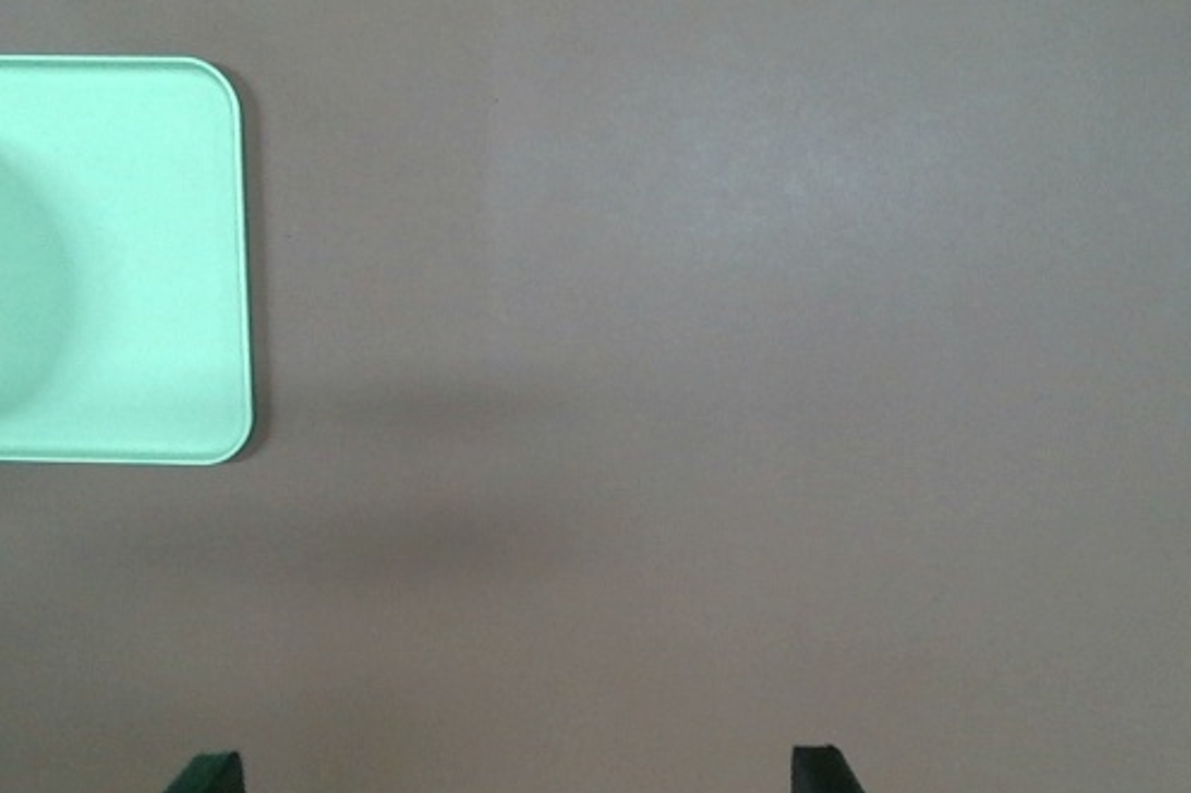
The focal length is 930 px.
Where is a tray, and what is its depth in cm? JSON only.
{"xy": [77, 180], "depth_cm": 60.8}
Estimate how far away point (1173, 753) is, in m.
0.66
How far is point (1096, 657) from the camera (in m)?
0.65
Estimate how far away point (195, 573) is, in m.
0.65
